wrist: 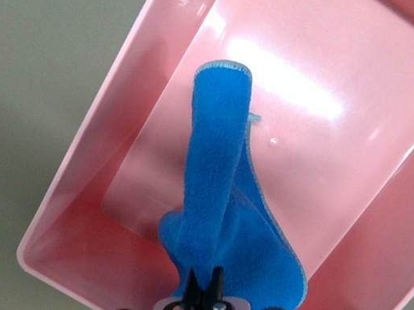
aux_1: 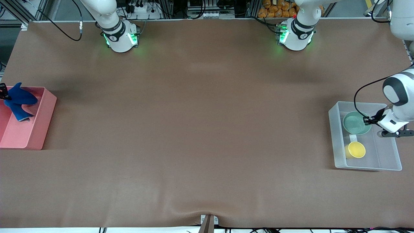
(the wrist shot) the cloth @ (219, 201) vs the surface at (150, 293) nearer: The cloth @ (219, 201).
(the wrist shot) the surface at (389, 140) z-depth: 27.2 cm.
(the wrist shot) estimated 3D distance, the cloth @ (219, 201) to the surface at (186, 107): 16.2 cm.
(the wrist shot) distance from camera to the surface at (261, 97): 27.6 cm.
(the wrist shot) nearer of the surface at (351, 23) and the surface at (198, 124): The surface at (198, 124).
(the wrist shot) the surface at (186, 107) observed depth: 28.5 cm.
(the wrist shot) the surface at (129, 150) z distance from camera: 29.9 cm.
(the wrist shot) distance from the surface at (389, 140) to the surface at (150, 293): 24.9 cm.
